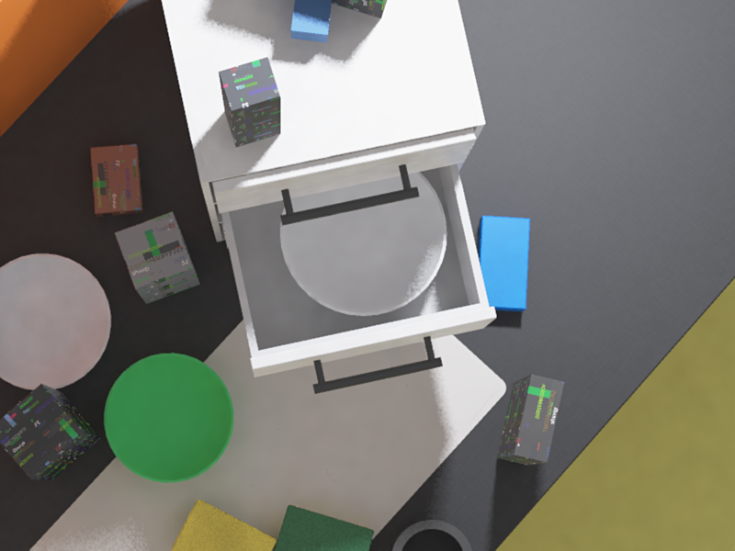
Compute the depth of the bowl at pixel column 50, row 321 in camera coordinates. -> It's 2.5m away.
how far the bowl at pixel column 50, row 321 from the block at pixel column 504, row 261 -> 0.5m
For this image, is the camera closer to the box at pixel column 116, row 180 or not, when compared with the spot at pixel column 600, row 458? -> Yes
